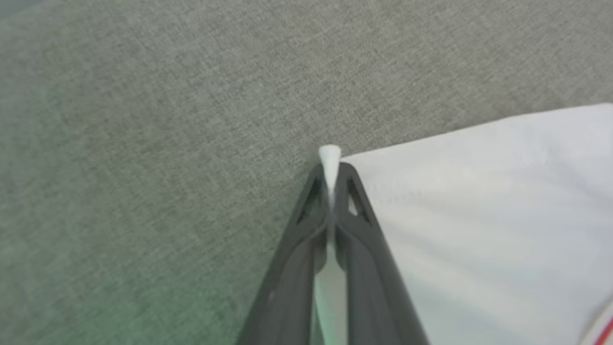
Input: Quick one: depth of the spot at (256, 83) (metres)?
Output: 0.113 m, roughly.
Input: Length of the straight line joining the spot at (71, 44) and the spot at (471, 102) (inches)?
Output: Straight line: 5.7 in.
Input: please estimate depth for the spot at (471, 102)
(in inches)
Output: 5.1 in, roughly.
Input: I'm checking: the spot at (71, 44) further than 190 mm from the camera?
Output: Nope.
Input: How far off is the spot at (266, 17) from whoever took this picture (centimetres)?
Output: Estimated at 11.7 cm.
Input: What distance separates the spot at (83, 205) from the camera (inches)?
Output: That's 3.9 in.
